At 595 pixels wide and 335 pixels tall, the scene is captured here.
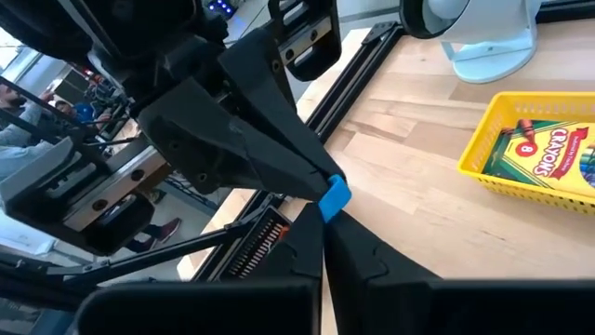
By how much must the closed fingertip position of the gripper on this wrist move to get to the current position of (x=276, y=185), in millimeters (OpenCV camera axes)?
(-19, -10, 20)

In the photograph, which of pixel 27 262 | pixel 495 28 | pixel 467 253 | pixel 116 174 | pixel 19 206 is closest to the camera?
pixel 19 206

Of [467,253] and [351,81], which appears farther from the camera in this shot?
[351,81]

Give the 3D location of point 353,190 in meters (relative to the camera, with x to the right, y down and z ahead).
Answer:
(0.094, 0.039, 0.493)

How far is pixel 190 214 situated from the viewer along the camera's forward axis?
256.3 centimetres

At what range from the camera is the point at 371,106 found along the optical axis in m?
0.577

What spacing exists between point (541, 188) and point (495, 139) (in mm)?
89

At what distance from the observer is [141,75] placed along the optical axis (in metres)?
0.146

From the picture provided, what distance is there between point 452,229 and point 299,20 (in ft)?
1.005

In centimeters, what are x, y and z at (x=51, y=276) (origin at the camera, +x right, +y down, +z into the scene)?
(-35.0, 15.8, 42.8)

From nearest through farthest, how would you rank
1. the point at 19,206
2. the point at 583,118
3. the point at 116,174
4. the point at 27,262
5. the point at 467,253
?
the point at 19,206
the point at 116,174
the point at 583,118
the point at 467,253
the point at 27,262

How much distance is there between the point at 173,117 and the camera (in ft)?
0.430

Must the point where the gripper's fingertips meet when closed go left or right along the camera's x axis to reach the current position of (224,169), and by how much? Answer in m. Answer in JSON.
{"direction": "left", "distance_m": 0.044}

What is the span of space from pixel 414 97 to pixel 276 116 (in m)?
0.444

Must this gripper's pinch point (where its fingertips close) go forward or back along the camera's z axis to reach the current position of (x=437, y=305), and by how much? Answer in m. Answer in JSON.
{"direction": "back", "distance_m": 0.073}

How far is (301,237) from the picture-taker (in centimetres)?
7.7

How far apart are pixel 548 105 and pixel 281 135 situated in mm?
333

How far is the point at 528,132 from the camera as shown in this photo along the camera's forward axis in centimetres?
31.1

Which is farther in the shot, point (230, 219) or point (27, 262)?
point (230, 219)

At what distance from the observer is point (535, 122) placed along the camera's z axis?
1.020ft

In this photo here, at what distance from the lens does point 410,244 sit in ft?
1.255

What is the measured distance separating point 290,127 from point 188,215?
2.649 m

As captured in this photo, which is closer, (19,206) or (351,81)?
(19,206)

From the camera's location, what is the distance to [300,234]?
80 millimetres

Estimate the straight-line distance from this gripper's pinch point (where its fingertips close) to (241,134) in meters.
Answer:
0.053

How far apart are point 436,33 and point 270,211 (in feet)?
1.237

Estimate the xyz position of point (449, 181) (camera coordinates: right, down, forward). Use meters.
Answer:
(0.200, 0.020, 0.392)
